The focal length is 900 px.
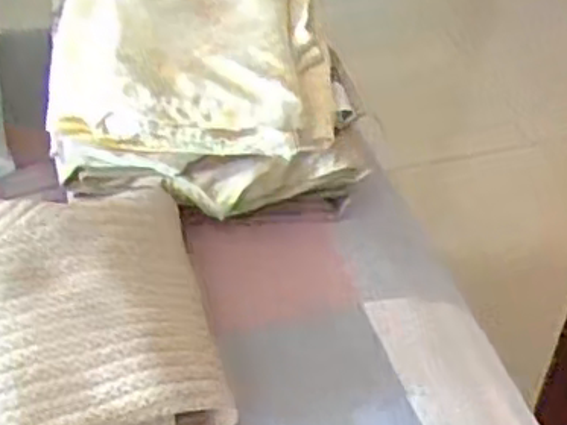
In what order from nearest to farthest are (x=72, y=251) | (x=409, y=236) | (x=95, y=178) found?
1. (x=72, y=251)
2. (x=95, y=178)
3. (x=409, y=236)

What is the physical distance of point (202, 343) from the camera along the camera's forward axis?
1.971 ft

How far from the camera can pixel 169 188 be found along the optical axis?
2.325 feet

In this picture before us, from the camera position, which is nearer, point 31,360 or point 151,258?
point 31,360

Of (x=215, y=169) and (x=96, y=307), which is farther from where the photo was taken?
(x=215, y=169)

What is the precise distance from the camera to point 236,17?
764 millimetres

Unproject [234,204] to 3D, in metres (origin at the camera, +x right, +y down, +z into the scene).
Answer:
(-0.038, -0.007, 0.709)

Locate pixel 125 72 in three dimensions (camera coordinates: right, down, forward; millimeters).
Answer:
(-119, -106, 677)

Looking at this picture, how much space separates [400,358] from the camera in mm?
659

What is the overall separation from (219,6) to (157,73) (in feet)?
0.422

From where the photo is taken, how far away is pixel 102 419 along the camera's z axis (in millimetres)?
539

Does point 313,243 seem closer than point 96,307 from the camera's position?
No

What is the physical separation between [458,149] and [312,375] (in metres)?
1.005

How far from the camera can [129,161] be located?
2.301 ft

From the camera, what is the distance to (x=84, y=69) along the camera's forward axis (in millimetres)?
700

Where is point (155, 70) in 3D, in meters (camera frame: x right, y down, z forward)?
(-0.098, -0.109, 0.689)

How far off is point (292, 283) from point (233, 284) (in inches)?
2.27

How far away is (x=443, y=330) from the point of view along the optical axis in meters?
0.683

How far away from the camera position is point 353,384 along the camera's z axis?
2.085ft

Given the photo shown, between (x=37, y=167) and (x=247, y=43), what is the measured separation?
0.675ft

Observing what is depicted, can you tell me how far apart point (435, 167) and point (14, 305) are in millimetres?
1112

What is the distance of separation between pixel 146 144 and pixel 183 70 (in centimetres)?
6.5

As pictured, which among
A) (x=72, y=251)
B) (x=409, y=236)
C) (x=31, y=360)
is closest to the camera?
(x=31, y=360)
